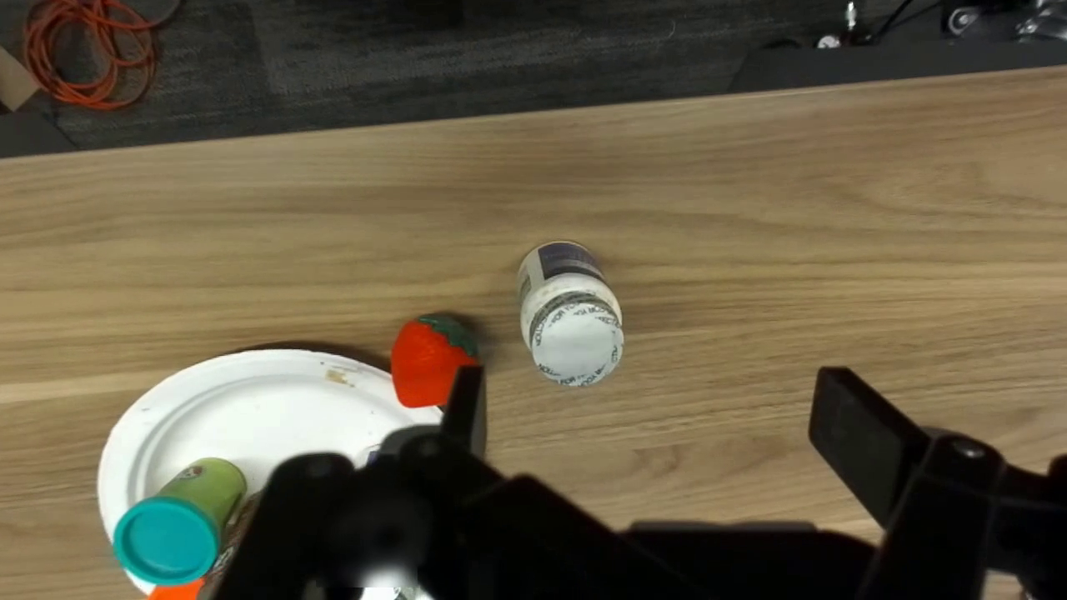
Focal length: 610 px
**Not the length, the width: how wide is the white bottle?**
About 1.8 inches, judging by the image.

**Which sits in front relative to the camera, the white bottle or the round white plate?**
Looks like the white bottle.

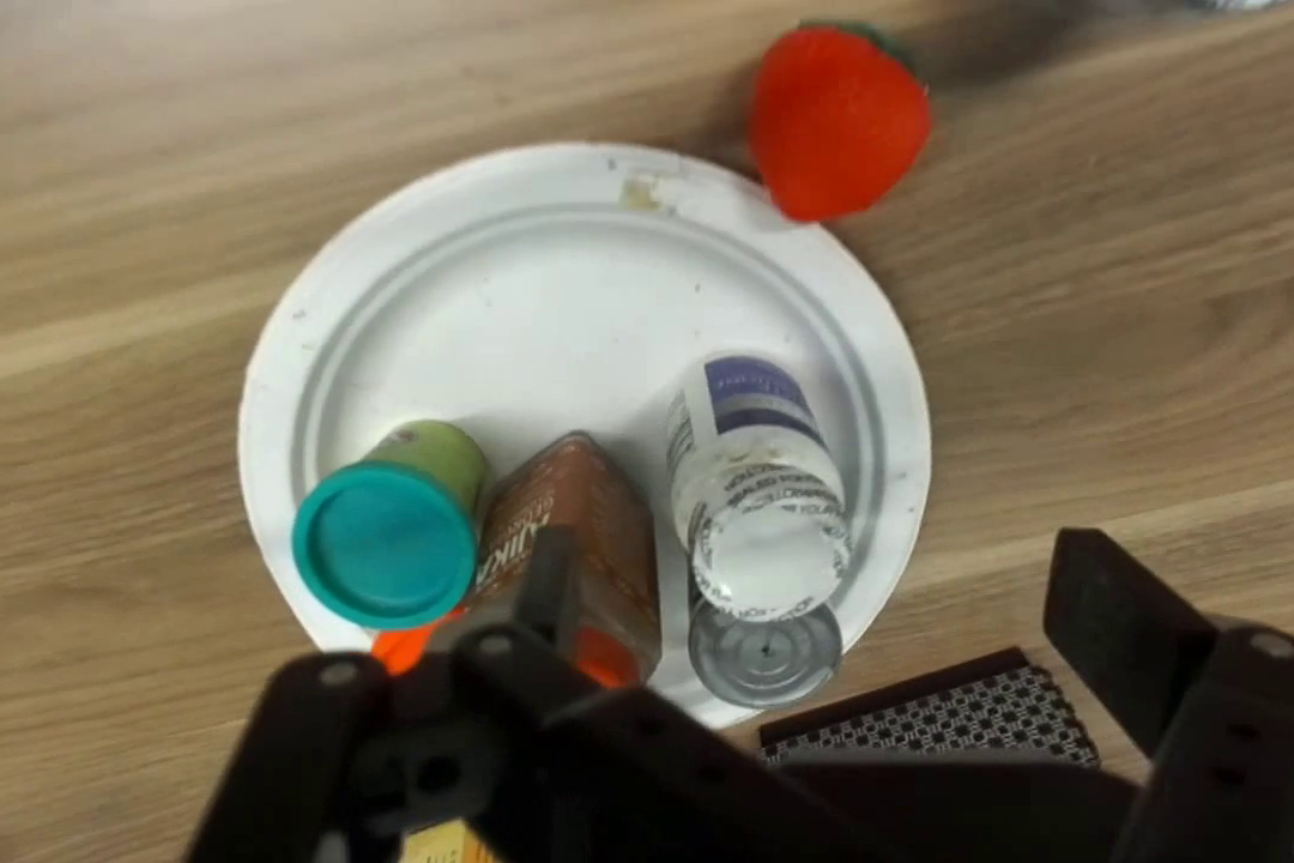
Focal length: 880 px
**Which sits in front relative to the camera, the white bottle @ [756, 487] or the round white plate?**
Looks like the white bottle.

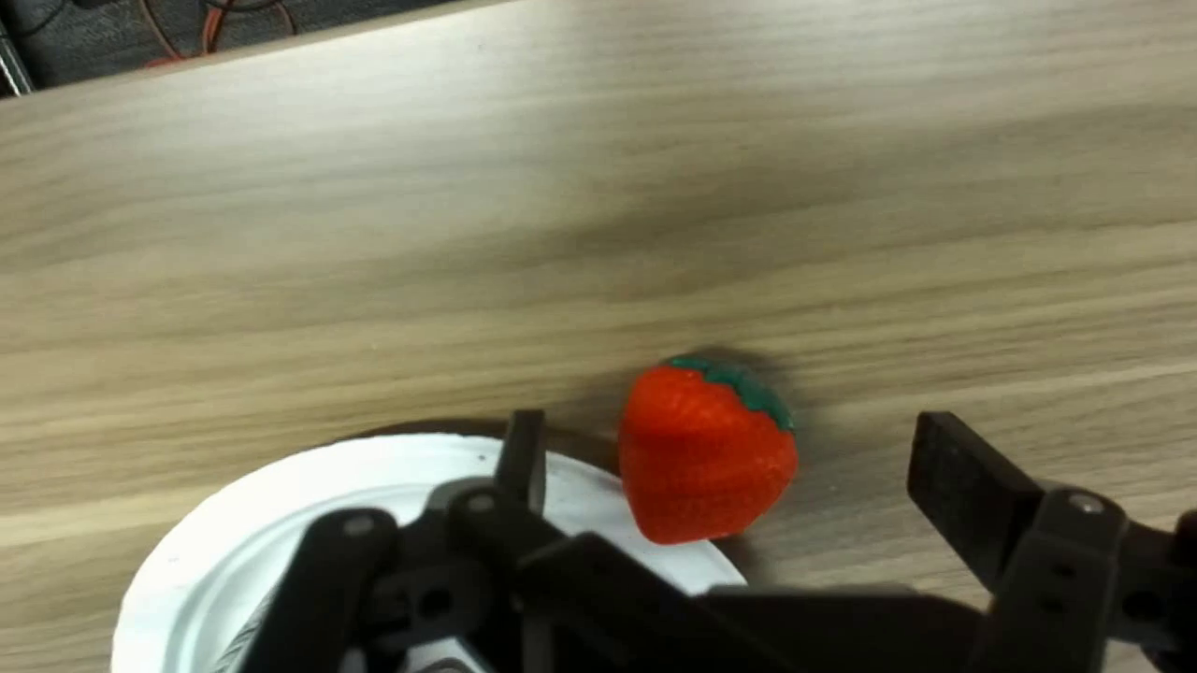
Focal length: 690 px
**Which sits in front relative to the camera, the red strawberry or the round white plate?**
Looks like the red strawberry.

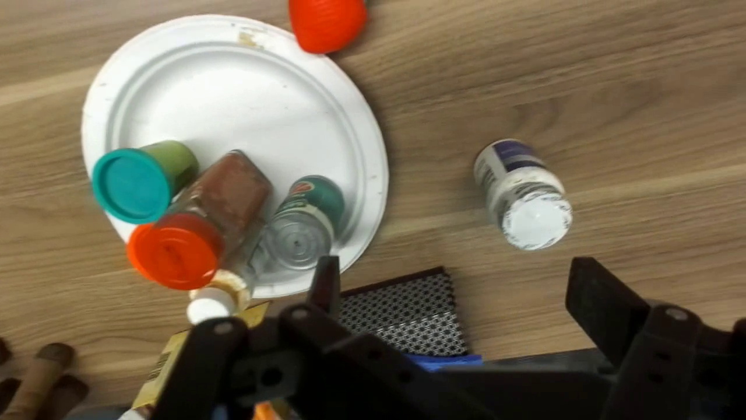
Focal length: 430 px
**Which sits in front relative to the camera, the white bottle @ [529, 209] or the round white plate?**
Looks like the white bottle.

